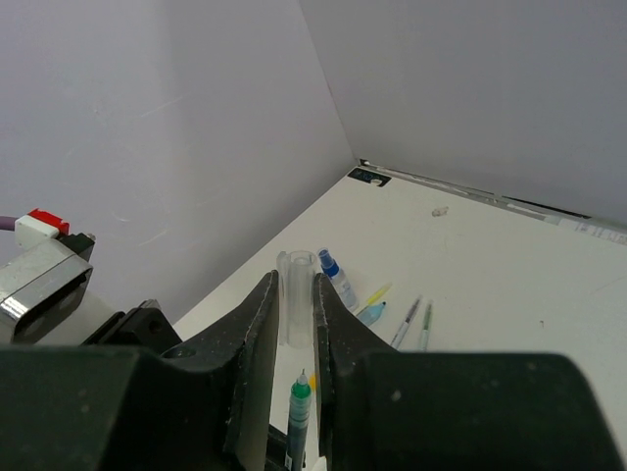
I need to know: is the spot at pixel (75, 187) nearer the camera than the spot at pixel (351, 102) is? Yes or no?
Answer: Yes
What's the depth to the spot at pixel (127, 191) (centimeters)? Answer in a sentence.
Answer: The distance between the camera and the spot at pixel (127, 191) comes out to 64.9 cm.
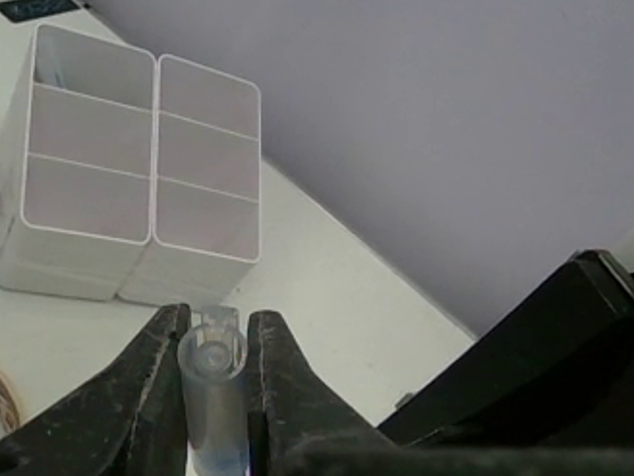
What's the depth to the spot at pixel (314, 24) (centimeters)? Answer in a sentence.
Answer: The distance between the camera and the spot at pixel (314, 24) comes out to 81.0 cm.
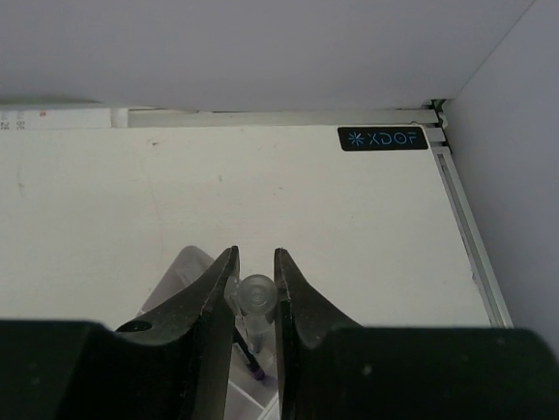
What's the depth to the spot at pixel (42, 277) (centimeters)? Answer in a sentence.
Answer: The distance between the camera and the spot at pixel (42, 277) comes out to 32.7 cm.
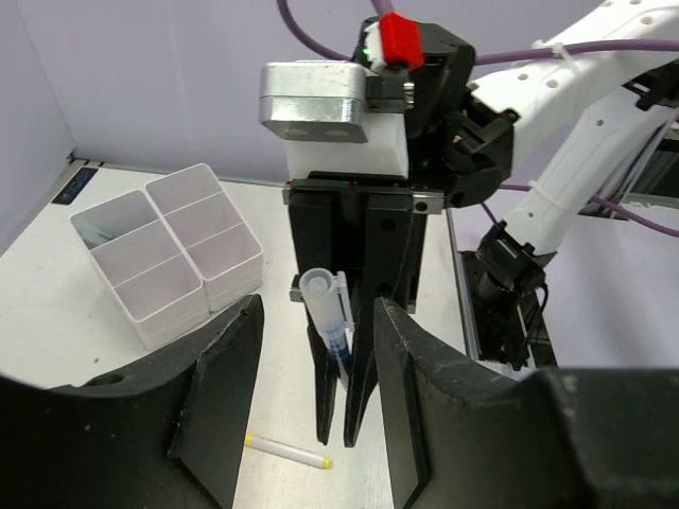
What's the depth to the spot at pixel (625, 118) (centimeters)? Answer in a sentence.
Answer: The distance between the camera and the spot at pixel (625, 118) comes out to 39.6 cm.
